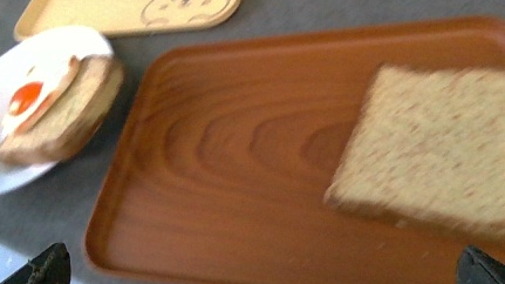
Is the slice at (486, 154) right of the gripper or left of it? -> I'm going with right.
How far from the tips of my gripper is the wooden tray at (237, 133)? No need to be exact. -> That's about 28 centimetres.
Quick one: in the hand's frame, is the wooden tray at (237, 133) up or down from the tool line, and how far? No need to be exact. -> The gripper should go 10 centimetres down.
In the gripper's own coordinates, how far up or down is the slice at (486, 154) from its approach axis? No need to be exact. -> Move 7 centimetres down.
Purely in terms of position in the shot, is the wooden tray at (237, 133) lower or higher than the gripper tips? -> In the shot, the wooden tray at (237, 133) appears higher than the gripper tips.
